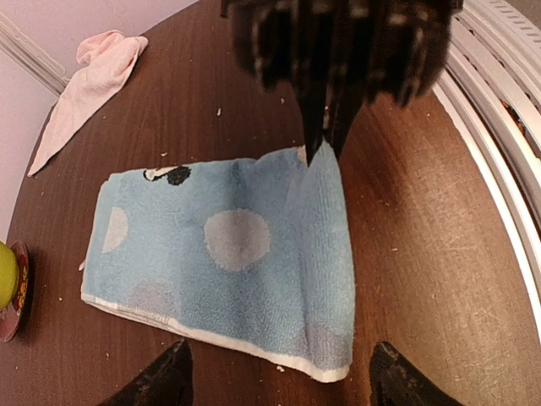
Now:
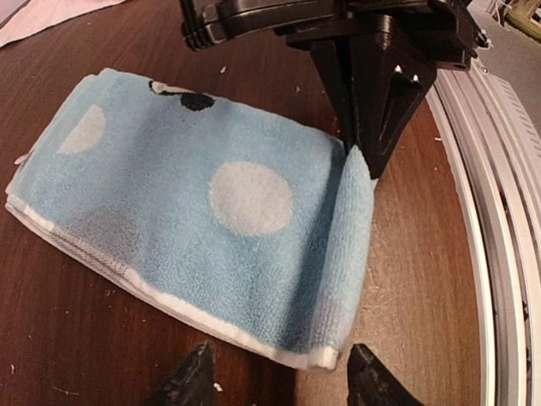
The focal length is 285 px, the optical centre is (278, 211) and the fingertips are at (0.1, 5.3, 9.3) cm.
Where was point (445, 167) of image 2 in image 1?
[438, 109]
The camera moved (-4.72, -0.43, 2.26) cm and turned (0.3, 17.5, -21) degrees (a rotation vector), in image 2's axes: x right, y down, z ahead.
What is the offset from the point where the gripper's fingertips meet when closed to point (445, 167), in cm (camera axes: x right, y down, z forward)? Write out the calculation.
Same point in image 1: (438, 109)
Lens distortion: large, but it mostly cancels out here
With the camera's turn undone = (438, 109) rotated by (-0.3, -17.5, 21) degrees = (360, 165)
Disparity in x = 360 - 445 = -85 px
Pixels from centre = 360 - 278 = 82 px
Depth = (focal length * move right - pixels from centre * move ahead) / disparity = (285 * (-4.72) - 82 * 2.26) / (-85) = (-1345.2 - 185.32) / (-85) = -1530.52 / (-85) = 18.0 cm
Right of the camera: about 12.0 cm
Down from the camera: about -3.2 cm
From the fingertips = (right, down, depth) - fingertips = (12.0, -3.2, 18.0) - (0.1, 5.3, 9.3) = (11.9, -8.5, 8.7) cm
Between the fingers? no
